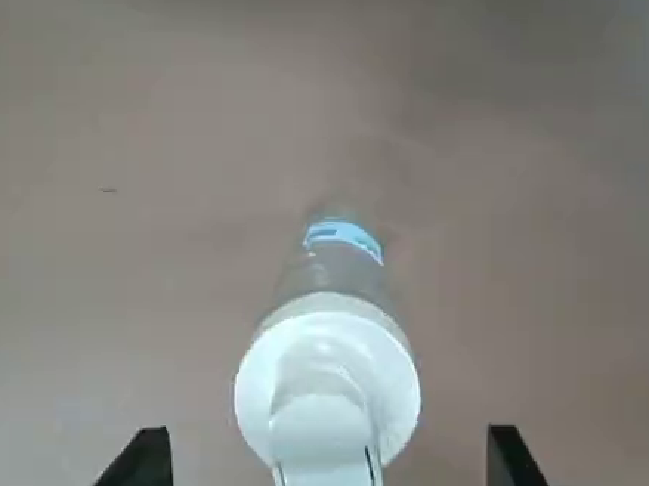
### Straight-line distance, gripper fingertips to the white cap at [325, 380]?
17 mm.

